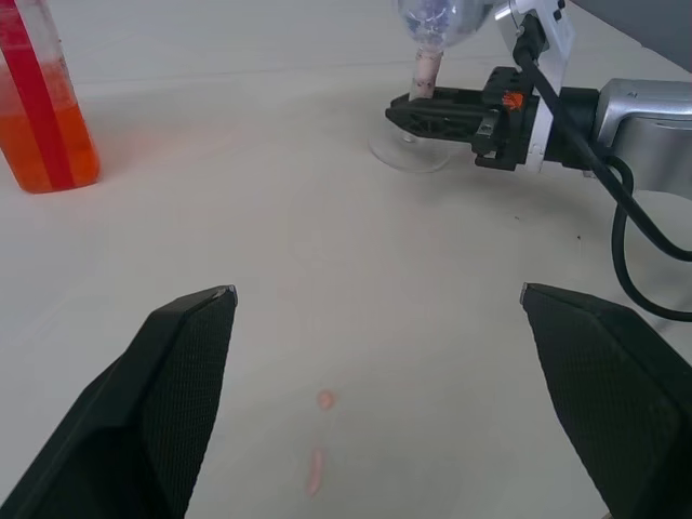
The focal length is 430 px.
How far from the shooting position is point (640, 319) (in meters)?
0.073

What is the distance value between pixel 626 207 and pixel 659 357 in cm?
21.4

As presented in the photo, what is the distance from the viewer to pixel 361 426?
0.187 m

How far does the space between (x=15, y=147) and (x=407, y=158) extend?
9.53 inches

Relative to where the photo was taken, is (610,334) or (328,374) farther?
(328,374)

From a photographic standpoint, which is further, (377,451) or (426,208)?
(426,208)

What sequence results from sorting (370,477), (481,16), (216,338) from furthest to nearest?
(481,16) → (370,477) → (216,338)

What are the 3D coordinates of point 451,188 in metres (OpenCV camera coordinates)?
(0.075, -0.052, 0.308)

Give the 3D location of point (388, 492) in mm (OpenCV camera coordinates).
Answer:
(17, 94, 171)

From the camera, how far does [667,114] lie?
0.232 m

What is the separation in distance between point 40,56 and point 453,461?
0.275 metres

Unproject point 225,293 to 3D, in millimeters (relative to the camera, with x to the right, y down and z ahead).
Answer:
(-27, 7, 97)

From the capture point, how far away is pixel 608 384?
0.231ft

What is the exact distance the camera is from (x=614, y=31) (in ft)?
2.034

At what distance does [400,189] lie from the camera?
0.976 ft

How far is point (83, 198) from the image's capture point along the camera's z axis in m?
0.242

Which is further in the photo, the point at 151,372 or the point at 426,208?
the point at 426,208

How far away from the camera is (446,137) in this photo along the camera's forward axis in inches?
11.45

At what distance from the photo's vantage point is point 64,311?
195 millimetres

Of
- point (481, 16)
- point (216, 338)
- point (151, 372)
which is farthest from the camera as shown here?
point (481, 16)

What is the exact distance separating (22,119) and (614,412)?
0.902ft

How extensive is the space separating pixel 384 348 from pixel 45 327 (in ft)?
0.513

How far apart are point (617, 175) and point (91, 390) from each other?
284 mm
